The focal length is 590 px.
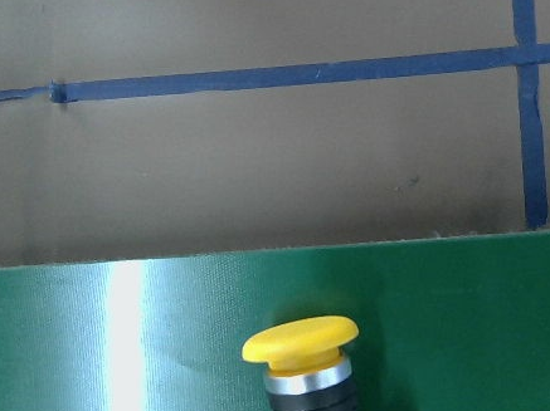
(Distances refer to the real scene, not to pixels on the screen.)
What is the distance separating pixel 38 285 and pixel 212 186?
0.098 m

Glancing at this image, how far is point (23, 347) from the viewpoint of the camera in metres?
0.230

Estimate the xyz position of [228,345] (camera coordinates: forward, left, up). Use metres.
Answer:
(0.217, 0.017, -0.052)

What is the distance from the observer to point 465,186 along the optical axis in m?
0.276

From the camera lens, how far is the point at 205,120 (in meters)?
0.301

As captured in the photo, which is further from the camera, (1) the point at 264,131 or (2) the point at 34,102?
(2) the point at 34,102

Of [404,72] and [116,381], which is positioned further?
[404,72]

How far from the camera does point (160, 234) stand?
298 mm

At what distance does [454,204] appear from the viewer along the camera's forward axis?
27.6 centimetres

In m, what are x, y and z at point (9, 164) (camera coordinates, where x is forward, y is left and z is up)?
(0.316, 0.140, 0.022)

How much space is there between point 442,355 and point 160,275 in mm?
108

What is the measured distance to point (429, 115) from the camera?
28.3 centimetres

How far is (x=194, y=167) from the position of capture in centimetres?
29.9

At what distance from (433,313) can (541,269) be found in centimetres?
4.1

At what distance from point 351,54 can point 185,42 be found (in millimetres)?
86

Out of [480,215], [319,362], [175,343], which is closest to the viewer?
[319,362]

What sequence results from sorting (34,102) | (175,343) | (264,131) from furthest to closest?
1. (34,102)
2. (264,131)
3. (175,343)

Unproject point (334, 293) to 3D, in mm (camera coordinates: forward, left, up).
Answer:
(213, -22, -32)

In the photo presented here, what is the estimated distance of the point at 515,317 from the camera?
20.2 cm

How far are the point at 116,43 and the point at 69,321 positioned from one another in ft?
0.507

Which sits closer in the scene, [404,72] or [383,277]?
[383,277]

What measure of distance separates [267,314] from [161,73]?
15.2cm

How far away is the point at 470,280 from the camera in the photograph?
0.674ft
